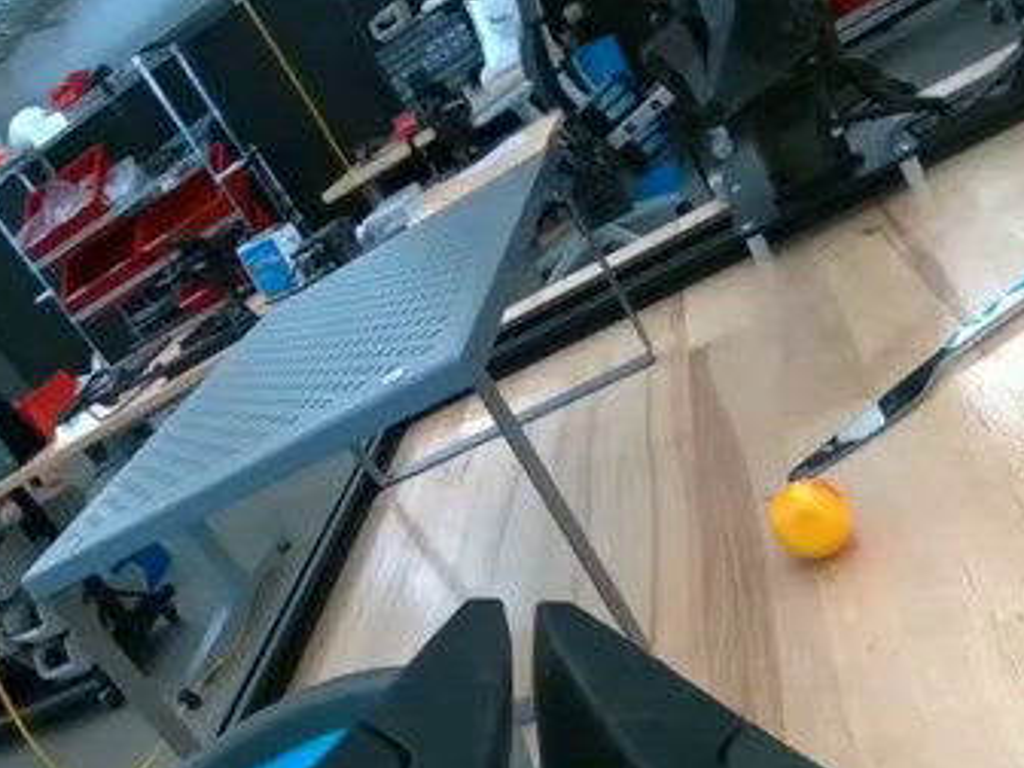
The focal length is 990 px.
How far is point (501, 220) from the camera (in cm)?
48.6
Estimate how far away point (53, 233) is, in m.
4.98
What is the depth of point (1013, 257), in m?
0.50
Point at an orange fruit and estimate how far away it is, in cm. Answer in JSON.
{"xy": [806, 507], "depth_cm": 38.0}
